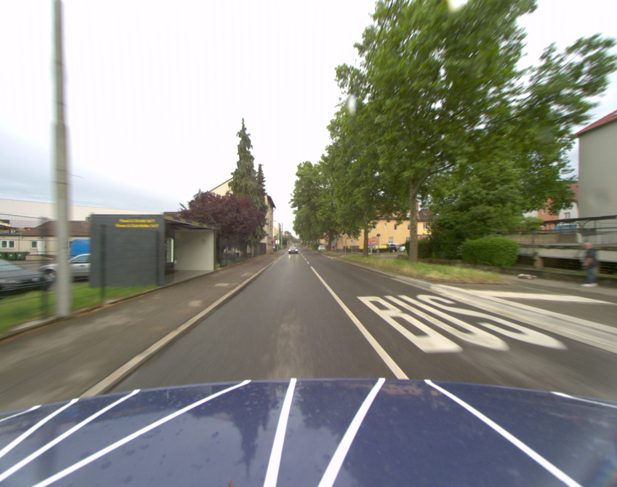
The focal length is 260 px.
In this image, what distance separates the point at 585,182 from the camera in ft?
100

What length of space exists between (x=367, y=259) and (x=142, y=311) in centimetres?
1640

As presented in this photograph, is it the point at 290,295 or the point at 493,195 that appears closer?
the point at 290,295

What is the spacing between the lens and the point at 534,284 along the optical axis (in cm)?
1155

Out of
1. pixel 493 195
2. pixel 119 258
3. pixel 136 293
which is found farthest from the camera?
pixel 493 195

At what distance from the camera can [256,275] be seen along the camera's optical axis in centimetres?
1434

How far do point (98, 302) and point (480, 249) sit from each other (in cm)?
1902

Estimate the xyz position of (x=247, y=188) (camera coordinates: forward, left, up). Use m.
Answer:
(35.04, 8.38, 7.37)

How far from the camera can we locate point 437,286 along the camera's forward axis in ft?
30.1

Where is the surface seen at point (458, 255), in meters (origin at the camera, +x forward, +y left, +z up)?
(22.17, -12.18, -0.96)

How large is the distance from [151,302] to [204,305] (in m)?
1.48

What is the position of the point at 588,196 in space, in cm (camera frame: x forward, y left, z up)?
(3010, -3001, 500)

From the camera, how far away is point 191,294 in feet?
27.6

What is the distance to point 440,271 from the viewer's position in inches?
475

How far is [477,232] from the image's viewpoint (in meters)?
18.7

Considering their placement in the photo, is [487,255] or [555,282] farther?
[487,255]

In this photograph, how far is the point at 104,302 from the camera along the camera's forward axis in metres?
6.25

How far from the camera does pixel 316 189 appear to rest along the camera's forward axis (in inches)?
1846

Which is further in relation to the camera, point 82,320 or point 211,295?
point 211,295

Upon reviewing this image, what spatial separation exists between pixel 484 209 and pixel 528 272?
21.5 ft

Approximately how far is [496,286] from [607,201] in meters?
30.6

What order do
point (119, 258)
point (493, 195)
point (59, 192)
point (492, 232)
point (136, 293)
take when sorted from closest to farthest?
point (59, 192)
point (136, 293)
point (119, 258)
point (492, 232)
point (493, 195)

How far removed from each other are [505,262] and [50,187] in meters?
19.1
